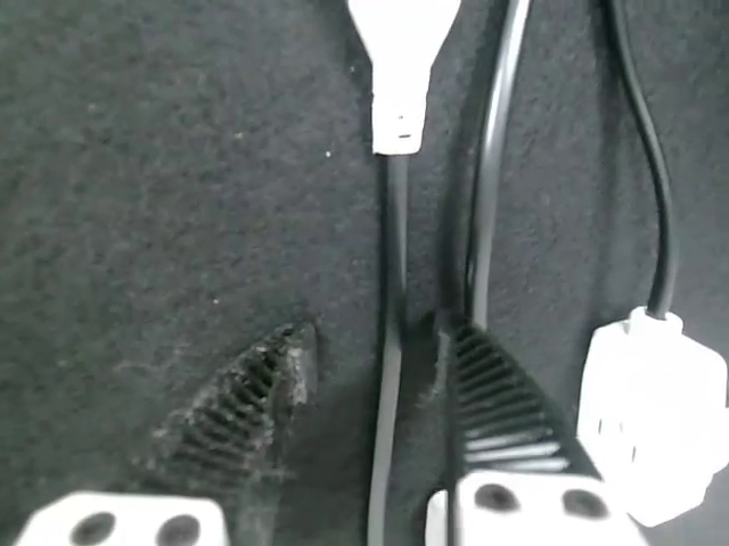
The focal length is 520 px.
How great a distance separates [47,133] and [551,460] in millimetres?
97

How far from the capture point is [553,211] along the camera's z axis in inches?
4.79

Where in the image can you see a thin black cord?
(390,286)

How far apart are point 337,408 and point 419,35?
8.1 centimetres

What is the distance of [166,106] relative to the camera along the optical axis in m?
0.09

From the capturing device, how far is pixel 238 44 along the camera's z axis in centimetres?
8.9

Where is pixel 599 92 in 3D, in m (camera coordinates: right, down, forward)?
(0.053, -0.038, 0.115)

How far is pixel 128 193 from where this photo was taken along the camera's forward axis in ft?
0.30

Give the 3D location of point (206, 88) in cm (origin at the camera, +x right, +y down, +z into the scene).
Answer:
(-2.6, -3.1, 8.9)

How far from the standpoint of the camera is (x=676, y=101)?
12.3cm

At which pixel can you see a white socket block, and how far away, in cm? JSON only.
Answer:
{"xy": [652, 399], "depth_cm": 12.7}

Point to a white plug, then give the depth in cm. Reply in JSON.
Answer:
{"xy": [401, 58], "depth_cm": 9.0}

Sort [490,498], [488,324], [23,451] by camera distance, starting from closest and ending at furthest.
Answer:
[490,498] → [23,451] → [488,324]

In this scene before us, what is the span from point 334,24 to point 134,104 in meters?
0.04

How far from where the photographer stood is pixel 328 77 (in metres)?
0.10

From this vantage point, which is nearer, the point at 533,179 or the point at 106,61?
the point at 106,61

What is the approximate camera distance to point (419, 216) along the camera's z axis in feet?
0.36

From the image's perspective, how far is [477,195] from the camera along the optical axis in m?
0.11

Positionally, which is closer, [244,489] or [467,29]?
[244,489]
